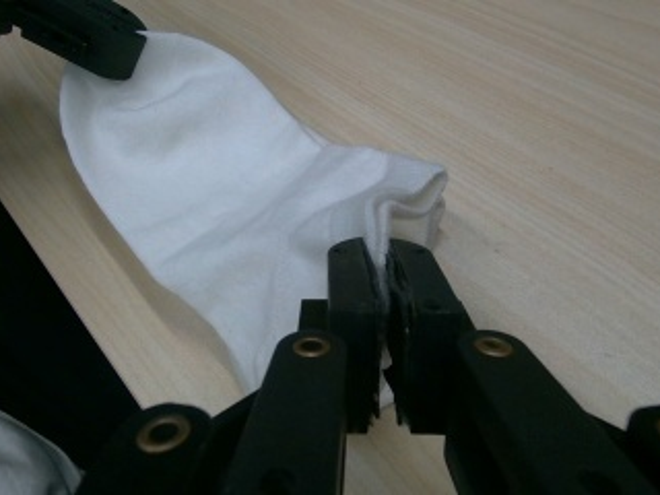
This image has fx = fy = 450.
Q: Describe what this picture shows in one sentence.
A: A black gripper pinches the open end of a white sock on a light wood-grain table, while another black gripper tip touches the sock's far end.
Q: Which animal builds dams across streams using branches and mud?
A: Beavers build dams across streams using branches and mud.
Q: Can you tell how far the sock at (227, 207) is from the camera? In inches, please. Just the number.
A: 6.9
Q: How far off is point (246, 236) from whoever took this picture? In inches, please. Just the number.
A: 6.4
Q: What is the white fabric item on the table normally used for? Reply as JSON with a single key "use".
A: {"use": "covering the foot"}
